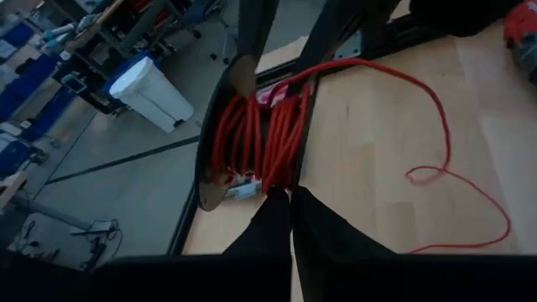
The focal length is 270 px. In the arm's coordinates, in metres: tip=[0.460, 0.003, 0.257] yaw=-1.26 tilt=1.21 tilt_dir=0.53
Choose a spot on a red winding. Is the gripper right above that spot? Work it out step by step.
Red winding: at (261, 137)
Going straight down, the gripper lands at: (295, 200)
Offset right in the picture ~ -0.002 m
Offset up in the picture ~ 0.019 m
Picture right, in the arm's axes = (cos(yaw), sin(yaw)) = (cos(-1.26), sin(-1.26)) = (0.306, -0.952)
Picture up, in the arm's axes = (-sin(yaw), cos(yaw)) = (0.952, 0.306)
Move = offset right * picture right + offset up * picture up = -0.002 * (0.306, -0.952) + 0.019 * (0.952, 0.306) = (0.017, 0.008) m
New position = tip + move = (0.460, 0.003) + (0.017, 0.008) = (0.477, 0.011) m
Length of the move = sqrt(0.017**2 + 0.008**2) = 0.019 m
Lined up (within 0.02 m)? 0.019 < 0.02, so yes
